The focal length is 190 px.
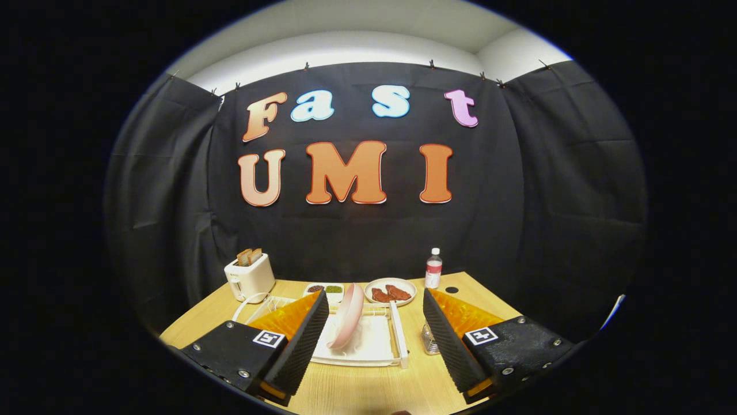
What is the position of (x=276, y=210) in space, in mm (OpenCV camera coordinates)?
(-442, -28, 782)

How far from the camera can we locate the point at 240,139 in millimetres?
716

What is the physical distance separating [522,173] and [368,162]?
32.14 inches

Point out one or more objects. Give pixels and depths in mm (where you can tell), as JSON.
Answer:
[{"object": "white dish rack", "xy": [397, 334], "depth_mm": 292}, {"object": "pink plate", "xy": [347, 316]}]

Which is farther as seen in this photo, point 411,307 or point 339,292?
point 339,292

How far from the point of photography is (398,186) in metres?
0.788

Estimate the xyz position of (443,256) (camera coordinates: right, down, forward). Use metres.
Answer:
(0.334, 0.223, 0.837)

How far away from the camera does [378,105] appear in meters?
0.743

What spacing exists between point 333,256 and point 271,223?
341 millimetres

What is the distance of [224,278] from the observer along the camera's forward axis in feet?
2.466

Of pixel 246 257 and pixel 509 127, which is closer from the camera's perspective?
pixel 246 257

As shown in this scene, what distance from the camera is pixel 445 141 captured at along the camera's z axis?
776mm

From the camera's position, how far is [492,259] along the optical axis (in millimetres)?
816

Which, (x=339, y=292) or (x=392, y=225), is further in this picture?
(x=392, y=225)

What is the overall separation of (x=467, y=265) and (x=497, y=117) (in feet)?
3.115

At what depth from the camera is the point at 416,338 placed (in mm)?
384

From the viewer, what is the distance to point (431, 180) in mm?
791

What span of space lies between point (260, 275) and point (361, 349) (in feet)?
1.471
